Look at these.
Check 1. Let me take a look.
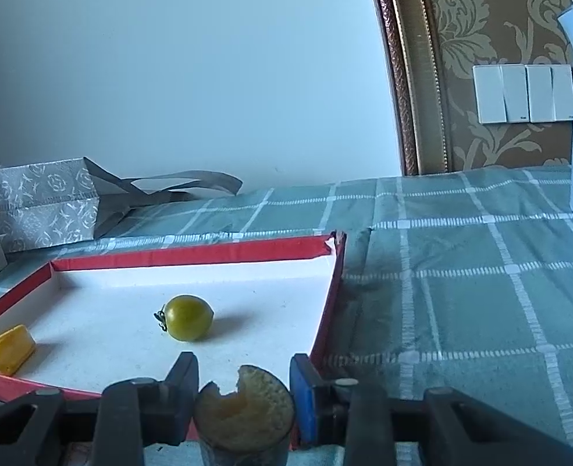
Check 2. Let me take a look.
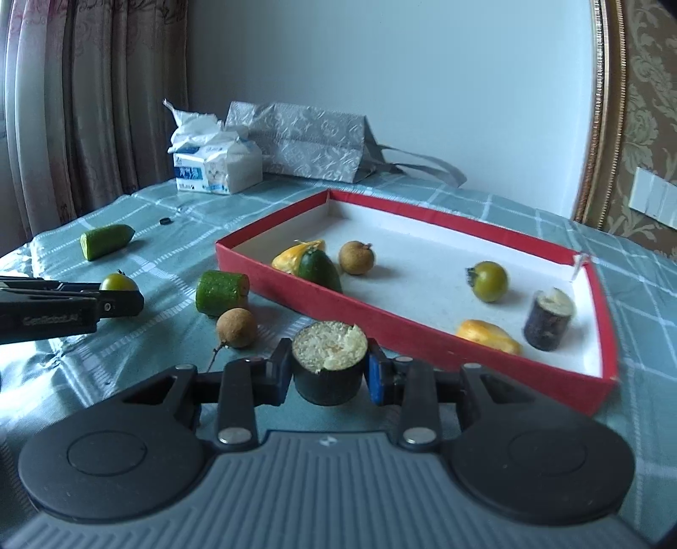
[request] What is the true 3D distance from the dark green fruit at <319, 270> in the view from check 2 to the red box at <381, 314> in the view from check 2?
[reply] 0.061 m
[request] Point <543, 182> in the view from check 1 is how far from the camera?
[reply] 0.483 m
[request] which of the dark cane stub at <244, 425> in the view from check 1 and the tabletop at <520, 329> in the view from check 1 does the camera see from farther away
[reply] the tabletop
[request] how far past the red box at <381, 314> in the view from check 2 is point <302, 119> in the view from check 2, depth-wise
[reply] 0.320 m
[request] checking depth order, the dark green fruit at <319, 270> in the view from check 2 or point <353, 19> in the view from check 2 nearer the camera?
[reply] the dark green fruit at <319, 270> in the view from check 2
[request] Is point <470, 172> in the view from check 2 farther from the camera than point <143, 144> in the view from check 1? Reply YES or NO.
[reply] NO
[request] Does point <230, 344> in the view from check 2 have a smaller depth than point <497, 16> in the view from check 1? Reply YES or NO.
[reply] YES
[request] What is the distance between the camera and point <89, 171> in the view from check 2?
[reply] 0.677 m
